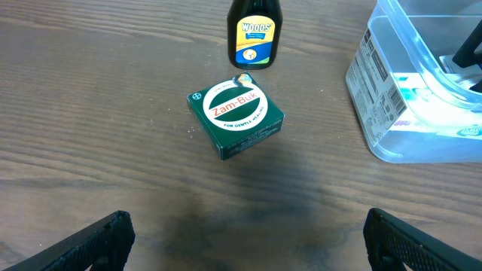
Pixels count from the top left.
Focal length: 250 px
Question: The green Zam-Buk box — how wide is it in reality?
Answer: about 2.5 in

